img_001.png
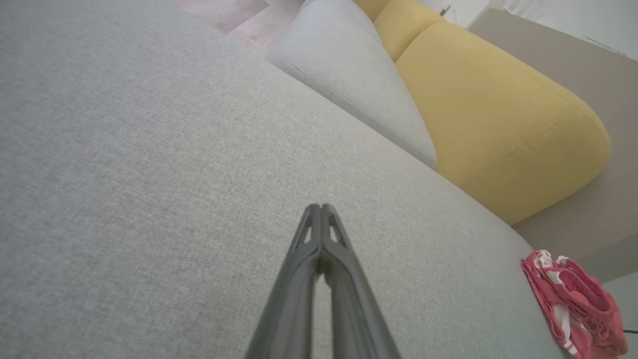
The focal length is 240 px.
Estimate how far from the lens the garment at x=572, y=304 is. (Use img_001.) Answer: about 36 cm
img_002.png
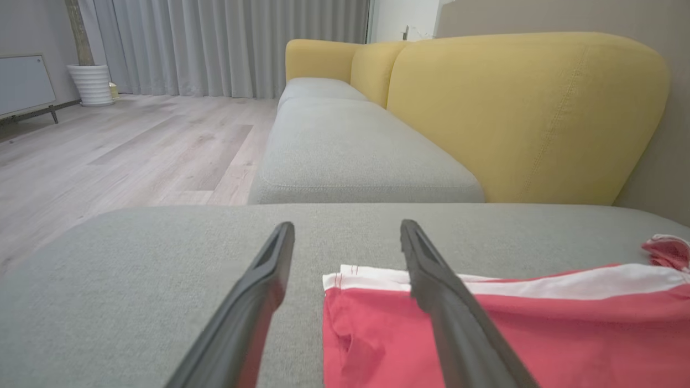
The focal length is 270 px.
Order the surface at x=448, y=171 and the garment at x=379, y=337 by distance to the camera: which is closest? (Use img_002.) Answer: the garment at x=379, y=337
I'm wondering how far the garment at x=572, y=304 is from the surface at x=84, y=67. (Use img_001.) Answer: about 68 cm
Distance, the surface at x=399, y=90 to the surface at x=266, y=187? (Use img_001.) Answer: about 80 cm
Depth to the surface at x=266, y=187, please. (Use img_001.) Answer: about 21 cm
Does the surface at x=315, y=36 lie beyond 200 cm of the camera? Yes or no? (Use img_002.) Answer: yes
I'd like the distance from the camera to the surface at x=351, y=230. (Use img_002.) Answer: about 36 cm
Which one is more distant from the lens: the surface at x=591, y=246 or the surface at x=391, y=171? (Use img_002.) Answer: the surface at x=391, y=171
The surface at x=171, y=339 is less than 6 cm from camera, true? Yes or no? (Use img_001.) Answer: no
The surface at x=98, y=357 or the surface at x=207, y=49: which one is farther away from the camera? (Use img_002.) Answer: the surface at x=207, y=49
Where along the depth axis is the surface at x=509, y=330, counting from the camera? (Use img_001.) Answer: about 29 cm
